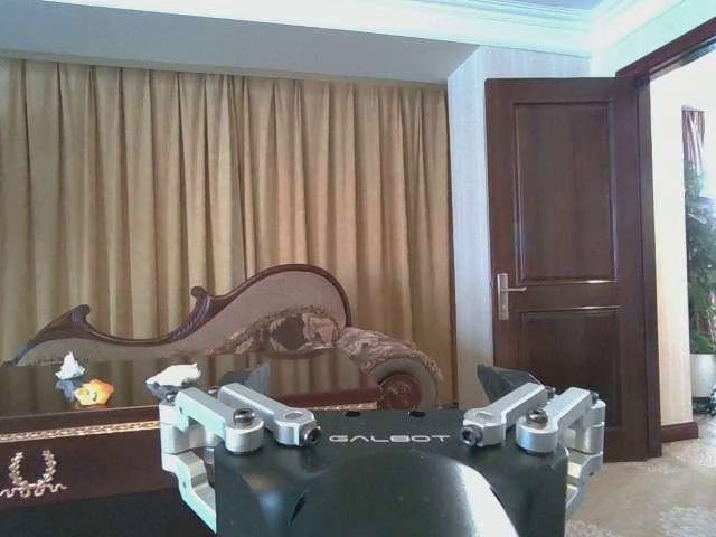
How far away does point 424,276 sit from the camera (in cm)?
318.2

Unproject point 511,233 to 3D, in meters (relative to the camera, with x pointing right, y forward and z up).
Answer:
(0.818, 2.259, 0.192)

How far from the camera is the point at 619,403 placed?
226.1 cm

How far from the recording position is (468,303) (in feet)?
8.535

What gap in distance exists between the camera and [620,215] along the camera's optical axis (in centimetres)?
227.7

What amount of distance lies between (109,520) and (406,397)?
1066mm

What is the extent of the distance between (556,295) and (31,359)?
8.453ft

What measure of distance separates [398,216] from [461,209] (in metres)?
0.546

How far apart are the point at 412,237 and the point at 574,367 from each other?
4.517 ft

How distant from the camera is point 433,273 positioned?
3.197 meters

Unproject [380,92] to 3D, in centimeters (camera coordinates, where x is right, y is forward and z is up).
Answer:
(19.7, 313.2, 127.9)

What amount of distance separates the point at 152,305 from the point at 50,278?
1.989ft

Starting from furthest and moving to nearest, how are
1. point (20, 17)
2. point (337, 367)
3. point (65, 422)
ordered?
point (20, 17) > point (337, 367) > point (65, 422)

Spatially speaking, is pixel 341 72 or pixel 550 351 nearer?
pixel 550 351

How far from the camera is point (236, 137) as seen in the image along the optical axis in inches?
113.00

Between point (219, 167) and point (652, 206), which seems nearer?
point (652, 206)

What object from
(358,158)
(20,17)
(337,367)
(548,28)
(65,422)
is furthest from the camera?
(358,158)

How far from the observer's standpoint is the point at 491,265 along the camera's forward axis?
7.475 ft

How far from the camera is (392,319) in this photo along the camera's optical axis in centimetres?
308.2

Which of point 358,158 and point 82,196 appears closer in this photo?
point 82,196

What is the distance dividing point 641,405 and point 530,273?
913mm

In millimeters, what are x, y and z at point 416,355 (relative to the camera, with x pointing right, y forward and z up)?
(234, 1620, -314)

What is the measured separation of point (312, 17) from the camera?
2.167m
